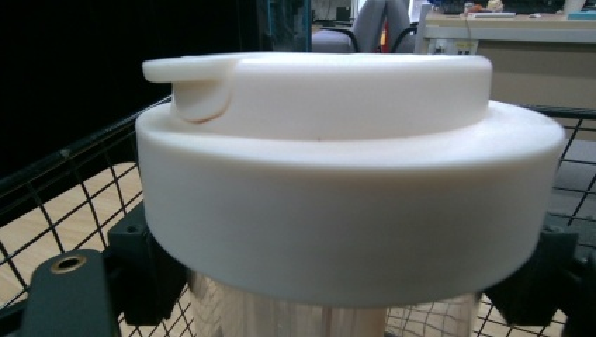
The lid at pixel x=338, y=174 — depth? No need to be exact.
4 cm
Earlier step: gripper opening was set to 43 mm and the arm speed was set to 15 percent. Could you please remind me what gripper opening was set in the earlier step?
The gripper opening was set to 43 mm.
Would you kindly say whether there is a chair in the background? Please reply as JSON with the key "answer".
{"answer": "yes"}
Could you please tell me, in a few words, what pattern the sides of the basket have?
A black wire grid
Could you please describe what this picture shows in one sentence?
A clear container with a white lid is seen close up inside a black wire basket, with gripper parts at the lower edges and an office-like room in the background.
